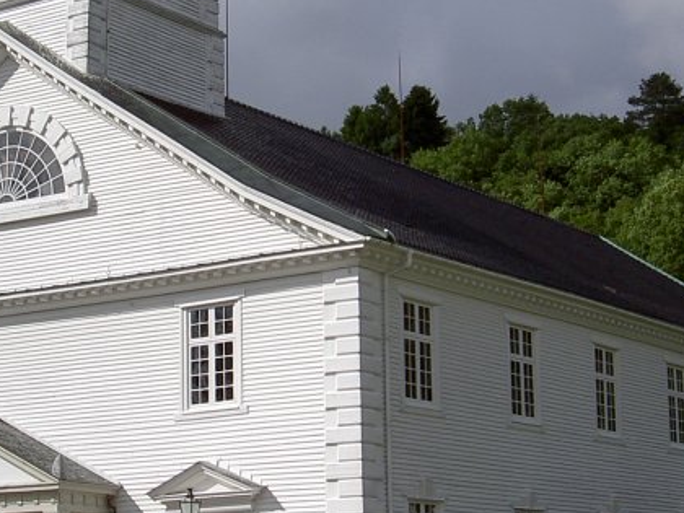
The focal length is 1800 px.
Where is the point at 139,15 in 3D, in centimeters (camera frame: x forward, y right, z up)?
(3465, -392, 466)

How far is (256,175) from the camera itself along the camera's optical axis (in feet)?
97.0

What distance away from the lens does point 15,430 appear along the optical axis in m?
31.6

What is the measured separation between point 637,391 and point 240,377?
10.3 m

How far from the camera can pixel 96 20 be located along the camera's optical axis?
33.4 m

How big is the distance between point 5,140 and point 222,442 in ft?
25.1

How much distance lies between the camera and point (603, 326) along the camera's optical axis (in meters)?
35.4

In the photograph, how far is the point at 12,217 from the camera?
32.6 meters

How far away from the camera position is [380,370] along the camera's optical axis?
28.6 metres

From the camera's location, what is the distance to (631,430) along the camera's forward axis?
36.0 m

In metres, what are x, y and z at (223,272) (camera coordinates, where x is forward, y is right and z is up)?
(29.78, -1.96, -0.27)

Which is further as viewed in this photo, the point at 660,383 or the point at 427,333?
the point at 660,383

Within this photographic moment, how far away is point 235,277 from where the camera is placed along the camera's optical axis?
29786mm

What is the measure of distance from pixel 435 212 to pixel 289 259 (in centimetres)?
717

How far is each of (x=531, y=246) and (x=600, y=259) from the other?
5.35 metres

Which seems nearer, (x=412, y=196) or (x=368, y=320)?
(x=368, y=320)

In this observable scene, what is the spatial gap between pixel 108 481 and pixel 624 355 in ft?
37.2

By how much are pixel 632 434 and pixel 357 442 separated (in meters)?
9.71

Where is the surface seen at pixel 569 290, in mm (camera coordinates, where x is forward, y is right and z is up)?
(33788, 4225, -635)

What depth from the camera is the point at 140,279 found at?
30.5 m
